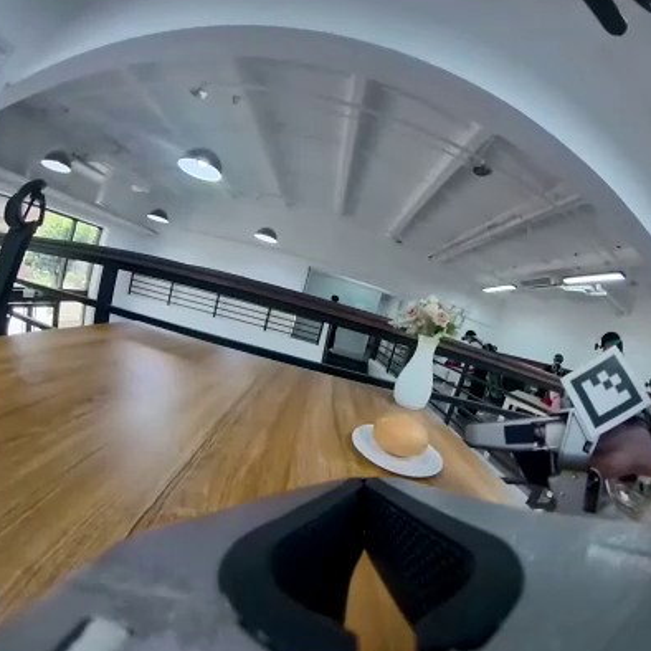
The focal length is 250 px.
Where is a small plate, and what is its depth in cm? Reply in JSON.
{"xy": [427, 465], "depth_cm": 36.4}
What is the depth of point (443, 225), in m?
4.50
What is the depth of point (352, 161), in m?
3.46
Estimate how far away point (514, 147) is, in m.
2.04
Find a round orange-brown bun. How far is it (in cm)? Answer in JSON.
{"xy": [402, 435], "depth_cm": 35.8}
